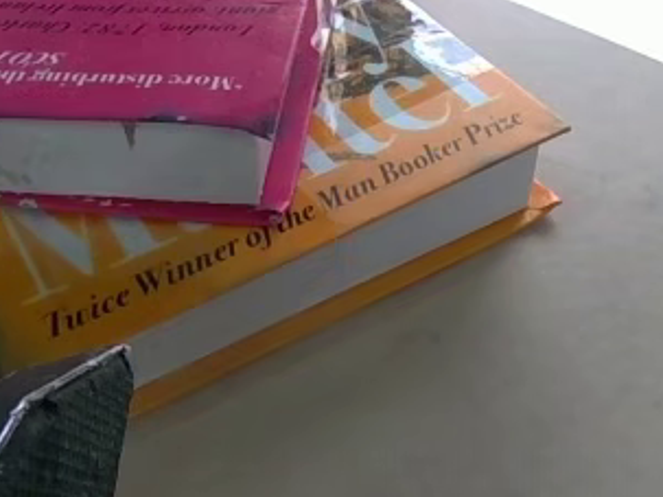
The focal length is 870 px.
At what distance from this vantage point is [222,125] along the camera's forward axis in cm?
17.1

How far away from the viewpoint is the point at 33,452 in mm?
75

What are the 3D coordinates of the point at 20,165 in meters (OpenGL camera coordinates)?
(-0.066, 0.018, -0.187)

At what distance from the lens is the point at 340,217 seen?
19.1 cm

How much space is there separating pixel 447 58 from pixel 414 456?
10.9cm

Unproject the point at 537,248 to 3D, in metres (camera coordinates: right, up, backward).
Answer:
(0.051, 0.000, -0.211)

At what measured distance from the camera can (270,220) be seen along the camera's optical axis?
18.8 centimetres

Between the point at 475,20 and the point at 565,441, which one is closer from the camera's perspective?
the point at 565,441

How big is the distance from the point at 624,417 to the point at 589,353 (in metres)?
0.017

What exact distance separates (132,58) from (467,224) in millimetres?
87

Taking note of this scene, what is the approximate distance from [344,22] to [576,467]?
5.29 inches

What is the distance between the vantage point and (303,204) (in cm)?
19.4

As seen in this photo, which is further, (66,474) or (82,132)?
(82,132)

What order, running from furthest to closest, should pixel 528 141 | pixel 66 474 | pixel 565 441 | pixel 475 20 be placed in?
pixel 475 20, pixel 528 141, pixel 565 441, pixel 66 474

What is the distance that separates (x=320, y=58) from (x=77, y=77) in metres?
0.059

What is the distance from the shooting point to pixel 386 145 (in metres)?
0.207

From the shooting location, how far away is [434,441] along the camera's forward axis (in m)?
0.176

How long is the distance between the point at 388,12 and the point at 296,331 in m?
0.100

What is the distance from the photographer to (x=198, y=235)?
0.187m

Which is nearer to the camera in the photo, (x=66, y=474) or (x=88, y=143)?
(x=66, y=474)

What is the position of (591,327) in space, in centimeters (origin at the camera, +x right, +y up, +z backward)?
(5.9, -1.8, -19.4)

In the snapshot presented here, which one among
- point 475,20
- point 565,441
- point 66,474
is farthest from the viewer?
point 475,20

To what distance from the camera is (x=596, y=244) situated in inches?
8.28
